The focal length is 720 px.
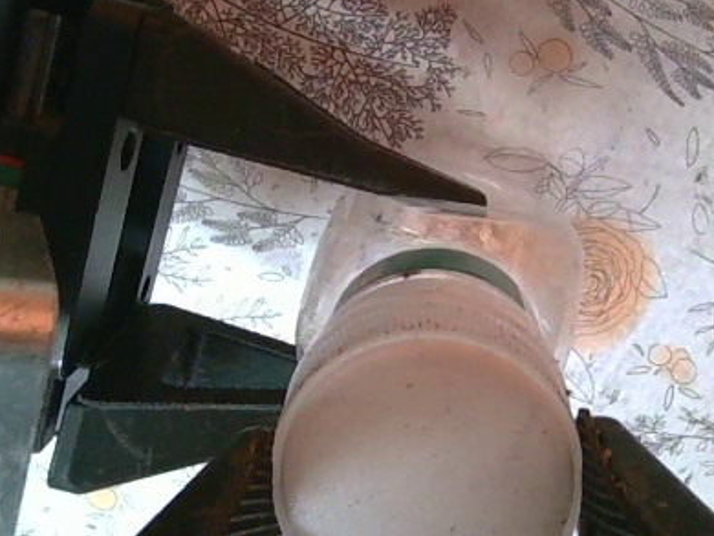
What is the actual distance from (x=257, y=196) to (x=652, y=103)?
139 millimetres

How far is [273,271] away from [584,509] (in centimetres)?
18.8

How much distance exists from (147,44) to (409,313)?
7.0 centimetres

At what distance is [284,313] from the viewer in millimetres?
263

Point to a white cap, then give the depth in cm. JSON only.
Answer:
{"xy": [425, 480], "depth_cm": 8.7}

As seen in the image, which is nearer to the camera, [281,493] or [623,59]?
[281,493]

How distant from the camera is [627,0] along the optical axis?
221mm

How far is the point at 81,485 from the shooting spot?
14.2 centimetres

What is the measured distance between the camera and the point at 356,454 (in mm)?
88

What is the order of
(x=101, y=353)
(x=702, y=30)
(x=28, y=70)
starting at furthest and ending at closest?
(x=702, y=30), (x=101, y=353), (x=28, y=70)

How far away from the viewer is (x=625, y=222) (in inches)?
9.33

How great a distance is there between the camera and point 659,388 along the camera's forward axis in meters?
0.248

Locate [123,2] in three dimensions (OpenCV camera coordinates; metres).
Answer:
(-0.040, -0.046, 0.124)

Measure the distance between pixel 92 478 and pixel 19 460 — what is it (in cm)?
6.8

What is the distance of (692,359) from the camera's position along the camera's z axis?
24.4cm

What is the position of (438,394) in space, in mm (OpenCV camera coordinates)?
(10, 15, 86)

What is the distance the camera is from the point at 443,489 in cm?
8.7

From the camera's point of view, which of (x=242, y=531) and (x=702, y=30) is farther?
(x=702, y=30)
